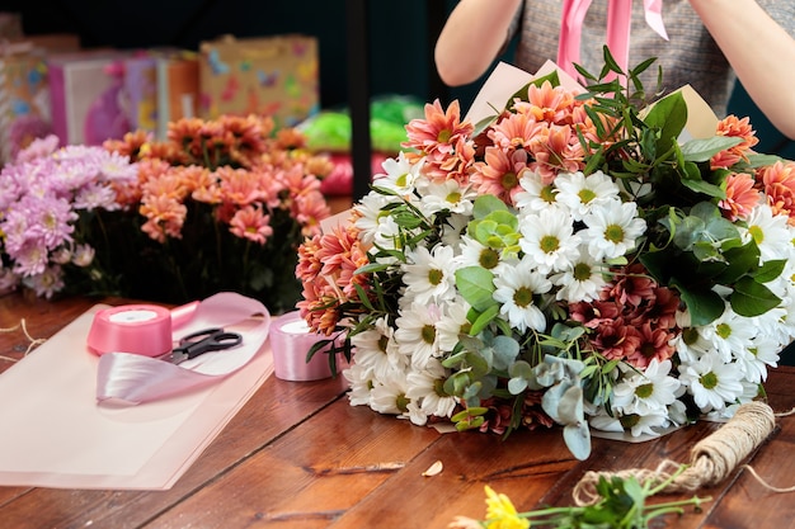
The object referred to as the small ribbon spool at pixel (131, 330) is roughly 0.3 ft long.
The length of the rope coil is about 0.6 ft.
